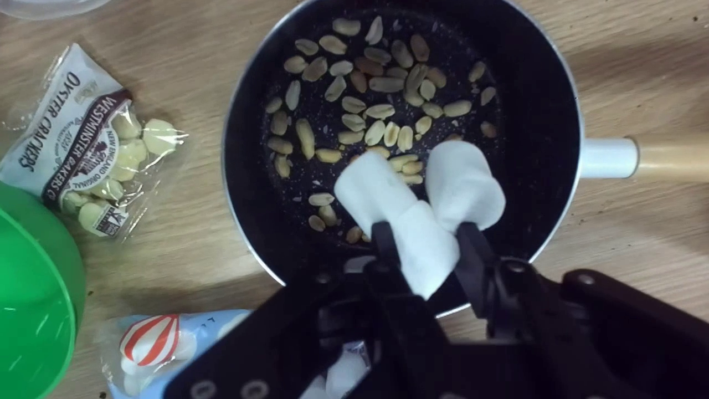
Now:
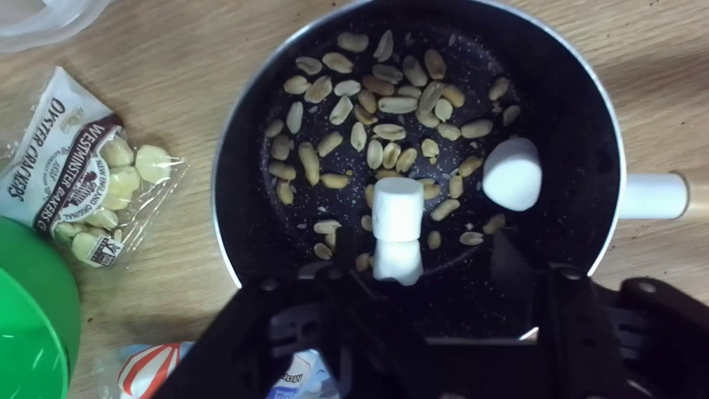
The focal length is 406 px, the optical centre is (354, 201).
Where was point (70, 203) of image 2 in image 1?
[79, 172]
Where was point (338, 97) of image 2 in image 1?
[332, 77]
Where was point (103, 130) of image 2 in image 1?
[115, 102]
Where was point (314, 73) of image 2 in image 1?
[311, 54]
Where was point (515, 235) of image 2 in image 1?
moved
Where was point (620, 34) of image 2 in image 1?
[582, 25]
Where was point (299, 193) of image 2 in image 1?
[295, 167]
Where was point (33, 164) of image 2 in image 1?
[46, 134]
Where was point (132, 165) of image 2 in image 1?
[139, 137]
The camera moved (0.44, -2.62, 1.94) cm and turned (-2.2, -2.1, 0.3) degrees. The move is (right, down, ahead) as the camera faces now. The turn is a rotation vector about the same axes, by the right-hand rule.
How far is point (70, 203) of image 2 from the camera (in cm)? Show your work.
Same point in image 1: (79, 172)
Lens distortion: small
With the camera's turn undone = (79, 172) rotated by (2.2, 2.1, -0.3) degrees = (99, 159)
Shift in y = 159 − 203 = -44 px
Pixels from centre = 159 − 201 = -42 px
Depth = (focal length × move down − pixels from centre × move ahead) / shift = (406 × (-2.62) − (-42) × 1.94) / (-44) = (-1063.72 − (-81.48)) / (-44) = -982.24 / (-44) = 22.3 cm
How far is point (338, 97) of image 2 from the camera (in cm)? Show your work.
Same point in image 1: (332, 77)
Lens distortion: small
With the camera's turn undone = (332, 77) rotated by (2.2, 2.1, -0.3) degrees = (346, 60)
Shift in y = 60 − 97 = -37 px
Pixels from centre = 60 − 201 = -141 px
Depth = (focal length × move down − pixels from centre × move ahead) / shift = (406 × (-2.62) − (-141) × 1.94) / (-37) = (-1063.72 − (-273.54)) / (-37) = -790.18 / (-37) = 21.4 cm
